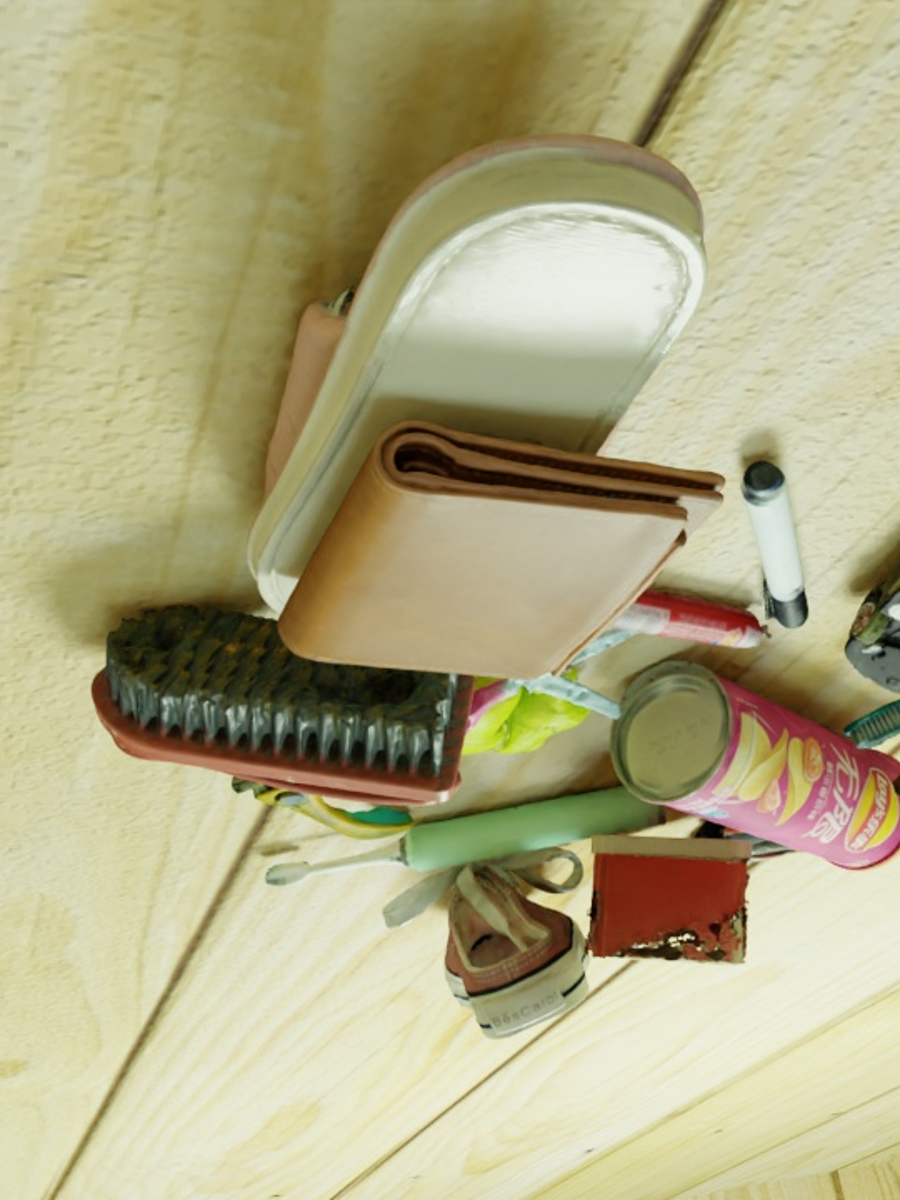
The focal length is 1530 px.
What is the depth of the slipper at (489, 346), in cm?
47.6
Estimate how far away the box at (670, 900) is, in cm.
85.2
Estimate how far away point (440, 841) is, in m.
0.833
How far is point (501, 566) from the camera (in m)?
0.459
